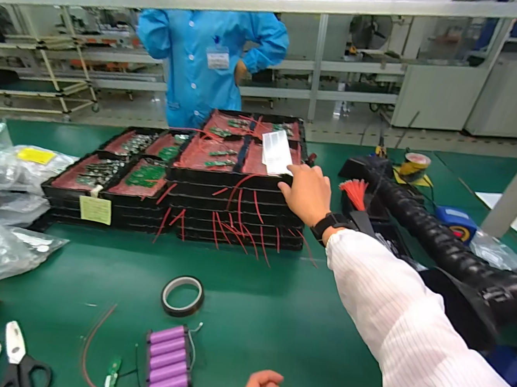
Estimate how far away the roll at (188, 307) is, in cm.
59.4
